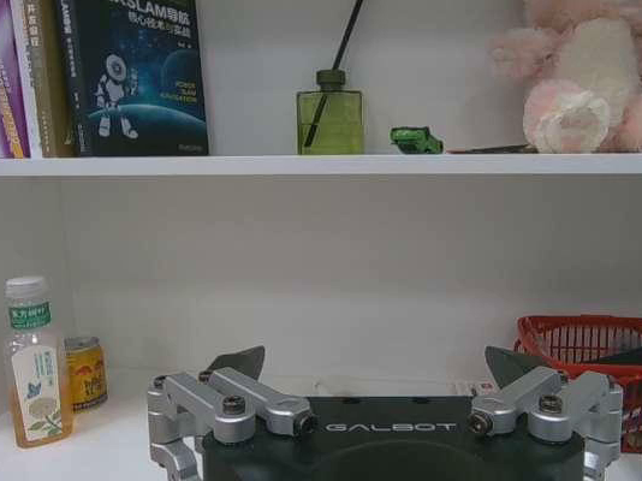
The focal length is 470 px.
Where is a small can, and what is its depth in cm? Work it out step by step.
Position in the image: (83, 373)
Opposite edges: (83, 337), (90, 406)
Size in pixels = √((90 − 83)² + (406 − 337)²) = 69 px
True size ≈ 9.7 cm
Distance = focal length × true size ÷ size in pixels = 470 × 9.7 ÷ 69 = 66.1 cm
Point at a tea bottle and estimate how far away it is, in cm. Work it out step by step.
Position in the image: (33, 362)
Opposite edges: (25, 277), (46, 444)
Size in pixels = √((46 − 25)² + (444 − 277)²) = 168 px
True size ≈ 20.7 cm
Distance = focal length × true size ÷ size in pixels = 470 × 20.7 ÷ 168 = 57.9 cm
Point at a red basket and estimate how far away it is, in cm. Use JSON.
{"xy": [614, 342], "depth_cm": 68.2}
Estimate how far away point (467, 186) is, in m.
0.679
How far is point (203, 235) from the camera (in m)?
0.738
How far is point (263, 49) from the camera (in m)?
0.675
